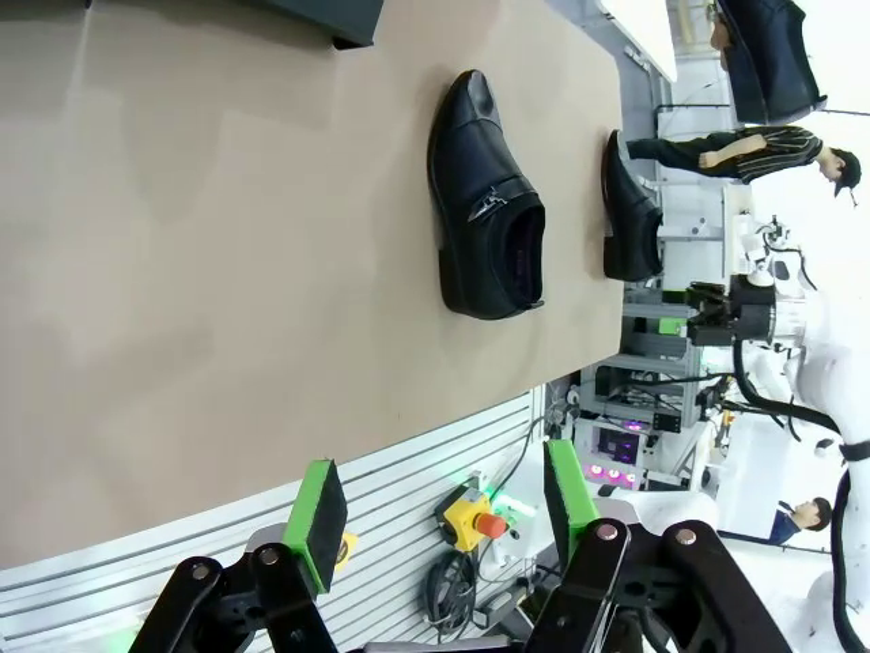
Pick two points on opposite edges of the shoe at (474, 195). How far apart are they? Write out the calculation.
Physical size ≈ 10.4 cm
Opposite edges: (433, 200), (532, 189)
Apparent size = √((532 - 433)² + (200 - 189)²) = 100 px
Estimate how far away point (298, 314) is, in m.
0.40
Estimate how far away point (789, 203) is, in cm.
274.0
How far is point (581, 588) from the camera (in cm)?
8.6
